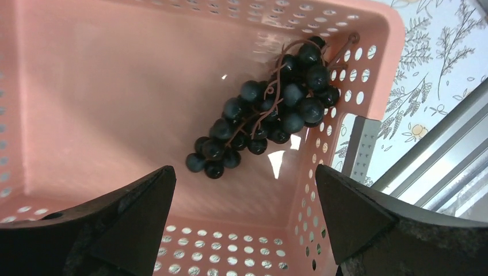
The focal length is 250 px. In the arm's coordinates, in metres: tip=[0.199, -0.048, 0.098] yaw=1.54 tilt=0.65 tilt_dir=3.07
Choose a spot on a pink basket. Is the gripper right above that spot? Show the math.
Pink basket: pixel (86, 86)
Going straight down, the gripper lands at: (243, 143)
Offset right in the picture ≈ -0.141 m
Offset up in the picture ≈ 0.051 m
Picture right, in the arm's axes = (cos(yaw), sin(yaw)) = (cos(1.54), sin(1.54)) = (0.031, 1.000)
Picture up, in the arm's axes = (-sin(yaw), cos(yaw)) = (-1.000, 0.031)
Move = offset right × picture right + offset up × picture up = -0.141 × (0.031, 1.000) + 0.051 × (-1.000, 0.031) = (-0.055, -0.139) m
Target = tip + move = (0.199, -0.048) + (-0.055, -0.139) = (0.144, -0.187) m
Length of the move = √((-0.055)² + (-0.139)²) = 0.149 m
Lined up (within 0.02 m)? 0.149 ≥ 0.02, so no
